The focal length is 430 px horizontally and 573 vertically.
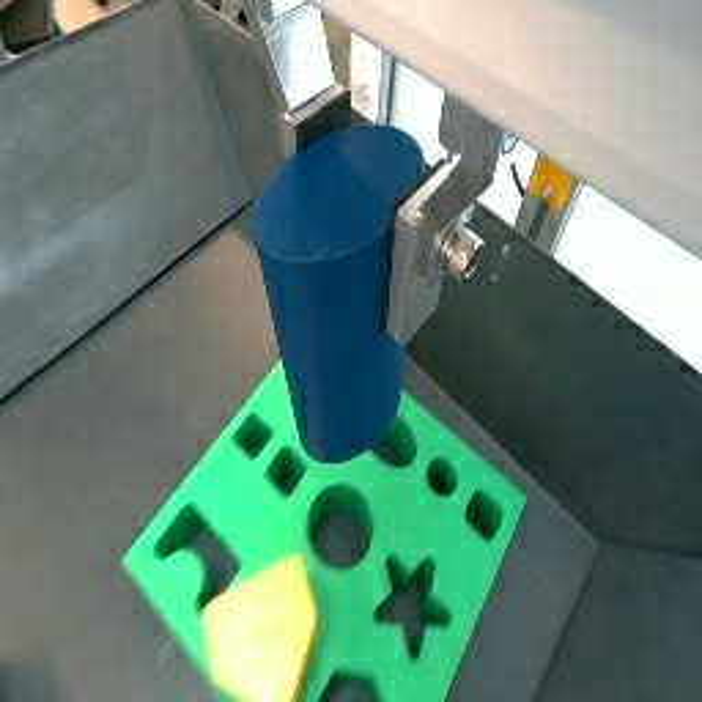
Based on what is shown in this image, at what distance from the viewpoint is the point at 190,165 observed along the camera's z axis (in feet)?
1.749

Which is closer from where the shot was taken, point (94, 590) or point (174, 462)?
point (94, 590)

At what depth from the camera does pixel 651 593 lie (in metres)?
0.334

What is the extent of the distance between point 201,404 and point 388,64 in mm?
324

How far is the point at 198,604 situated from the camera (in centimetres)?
31.8

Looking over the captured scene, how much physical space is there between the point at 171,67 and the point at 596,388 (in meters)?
0.533

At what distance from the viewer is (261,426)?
0.385 meters

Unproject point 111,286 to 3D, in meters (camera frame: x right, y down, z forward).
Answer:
(-0.264, -0.055, 0.483)

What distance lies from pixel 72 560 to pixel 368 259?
1.261 ft

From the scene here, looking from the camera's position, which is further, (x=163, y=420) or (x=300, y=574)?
(x=163, y=420)

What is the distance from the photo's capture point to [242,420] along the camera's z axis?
378 millimetres

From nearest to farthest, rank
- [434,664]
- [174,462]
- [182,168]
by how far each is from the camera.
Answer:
[434,664] → [174,462] → [182,168]

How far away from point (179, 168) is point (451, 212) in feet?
1.625

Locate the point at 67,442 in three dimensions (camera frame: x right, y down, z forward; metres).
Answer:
(-0.272, 0.068, 0.419)

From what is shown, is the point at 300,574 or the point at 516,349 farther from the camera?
the point at 516,349

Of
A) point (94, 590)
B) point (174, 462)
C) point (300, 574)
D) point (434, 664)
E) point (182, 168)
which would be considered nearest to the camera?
point (300, 574)

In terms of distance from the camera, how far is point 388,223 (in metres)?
0.119

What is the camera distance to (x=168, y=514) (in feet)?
1.119

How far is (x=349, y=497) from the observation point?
370 mm

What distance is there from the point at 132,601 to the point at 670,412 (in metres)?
0.440

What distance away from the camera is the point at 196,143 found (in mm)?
537

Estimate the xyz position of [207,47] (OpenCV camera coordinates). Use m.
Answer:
(-0.170, -0.284, 0.530)

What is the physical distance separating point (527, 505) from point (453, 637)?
14.2 cm
